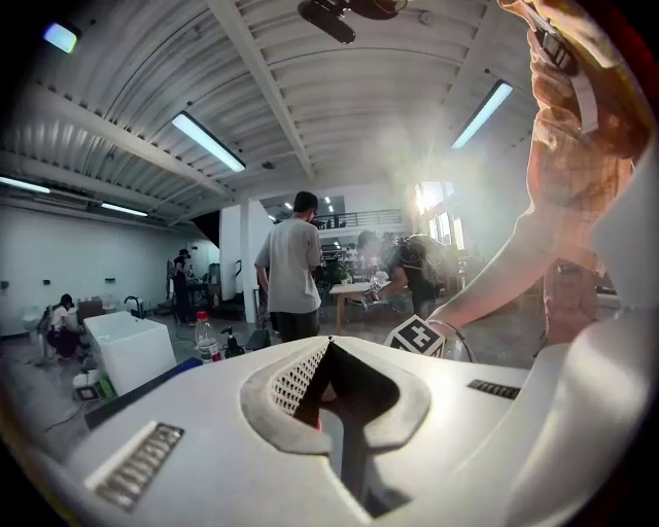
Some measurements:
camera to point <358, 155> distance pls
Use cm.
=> 252.4 centimeters
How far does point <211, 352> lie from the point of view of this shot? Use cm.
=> 39.2 centimeters
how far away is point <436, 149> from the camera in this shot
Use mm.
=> 2169 millimeters
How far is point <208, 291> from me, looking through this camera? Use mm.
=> 3494 millimeters
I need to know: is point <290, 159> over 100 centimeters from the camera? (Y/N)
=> Y
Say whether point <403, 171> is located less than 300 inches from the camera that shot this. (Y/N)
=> Y
